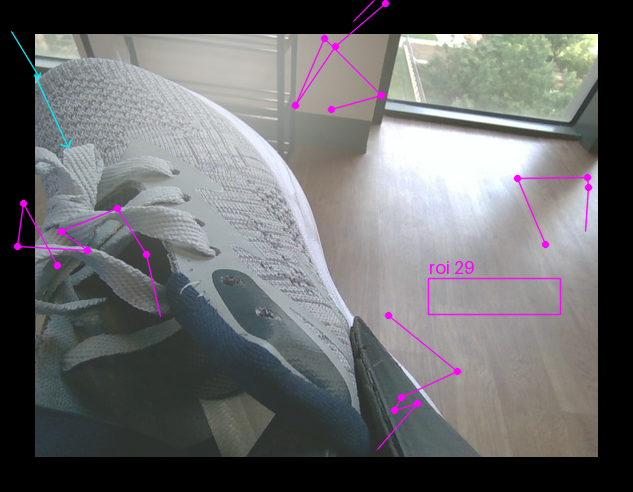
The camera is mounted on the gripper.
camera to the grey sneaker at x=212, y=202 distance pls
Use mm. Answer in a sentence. The range from the camera to the grey sneaker at x=212, y=202 is 108 mm.
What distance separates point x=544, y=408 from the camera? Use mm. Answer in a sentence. The distance from the camera to point x=544, y=408 is 664 mm.
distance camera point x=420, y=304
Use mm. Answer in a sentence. The camera's distance to point x=420, y=304 comes out to 772 mm.
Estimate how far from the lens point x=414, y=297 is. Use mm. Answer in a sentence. Along the camera's viewing axis, point x=414, y=297 is 783 mm out.
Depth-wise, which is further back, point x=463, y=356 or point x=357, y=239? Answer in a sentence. Of point x=463, y=356 and point x=357, y=239, the one sitting further away is point x=357, y=239.
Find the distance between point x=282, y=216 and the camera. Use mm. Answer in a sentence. The z-distance from the camera to point x=282, y=216 is 118 mm.
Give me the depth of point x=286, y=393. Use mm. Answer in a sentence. The distance from the camera to point x=286, y=393 is 60 mm.
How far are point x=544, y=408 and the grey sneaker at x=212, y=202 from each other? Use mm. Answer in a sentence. Going straight from point x=544, y=408 to the grey sneaker at x=212, y=202 covers 795 mm.
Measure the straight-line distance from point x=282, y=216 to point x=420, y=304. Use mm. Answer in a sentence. The straight-line distance between point x=282, y=216 and point x=420, y=304 is 710 mm.
